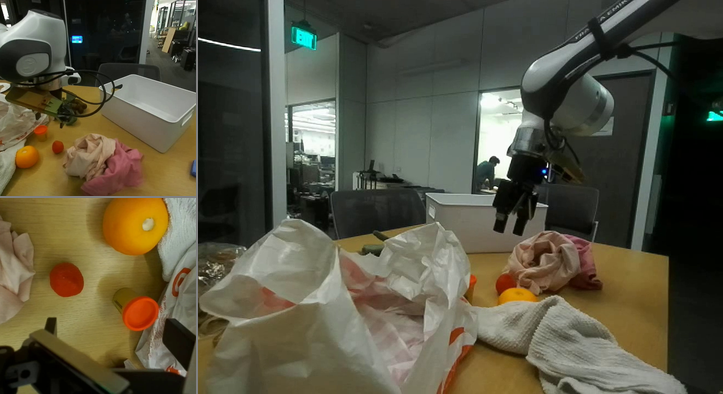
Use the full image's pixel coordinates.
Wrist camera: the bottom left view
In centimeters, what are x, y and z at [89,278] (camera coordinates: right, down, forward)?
(-1.2, -2.7, 29.4)

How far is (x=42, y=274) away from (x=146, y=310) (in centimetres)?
15.2

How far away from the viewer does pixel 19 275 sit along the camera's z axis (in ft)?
0.696

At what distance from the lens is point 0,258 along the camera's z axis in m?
0.191

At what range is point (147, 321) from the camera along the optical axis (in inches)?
11.58

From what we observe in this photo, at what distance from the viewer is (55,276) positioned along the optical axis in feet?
0.785

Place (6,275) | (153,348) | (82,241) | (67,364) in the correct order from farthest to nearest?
(153,348) → (82,241) → (6,275) → (67,364)

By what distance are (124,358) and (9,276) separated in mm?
269

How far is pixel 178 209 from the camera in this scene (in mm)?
240

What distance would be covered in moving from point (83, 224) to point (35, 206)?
0.209 ft

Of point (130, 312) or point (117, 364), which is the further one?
point (117, 364)

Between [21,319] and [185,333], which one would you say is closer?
[185,333]

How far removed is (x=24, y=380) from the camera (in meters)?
0.103

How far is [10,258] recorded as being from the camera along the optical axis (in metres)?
0.197

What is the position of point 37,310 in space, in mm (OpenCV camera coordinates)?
(-90, 21, 287)

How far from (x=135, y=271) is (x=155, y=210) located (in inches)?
4.27

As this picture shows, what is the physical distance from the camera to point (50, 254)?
0.260 m
